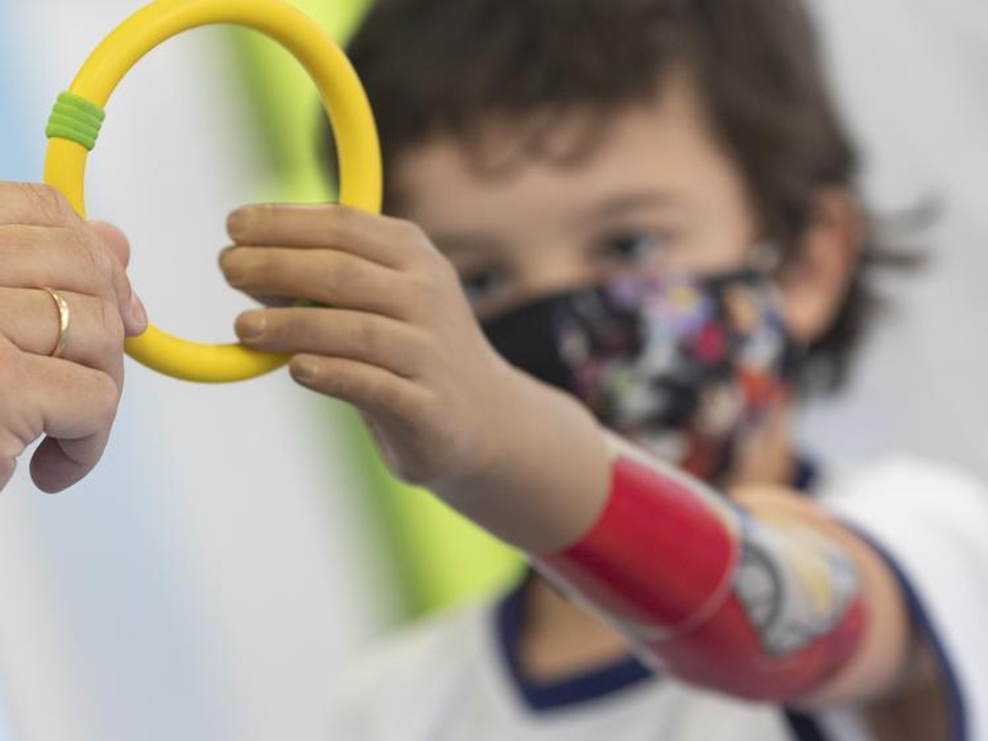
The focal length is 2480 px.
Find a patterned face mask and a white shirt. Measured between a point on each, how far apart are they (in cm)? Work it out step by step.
Patterned face mask: pixel (664, 359), depth ≈ 111.1 cm
White shirt: pixel (690, 725), depth ≈ 119.1 cm
Gap in the image plane ≈ 17.8 cm
Depth gap = 119.1 − 111.1 = 8.0 cm
Distance = √(gap in the image plane² + depth gap²) = √(17.8² + 8.0²) = 19.5 cm
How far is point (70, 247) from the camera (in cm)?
75.8
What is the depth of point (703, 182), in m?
1.183
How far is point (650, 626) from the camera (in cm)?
91.5
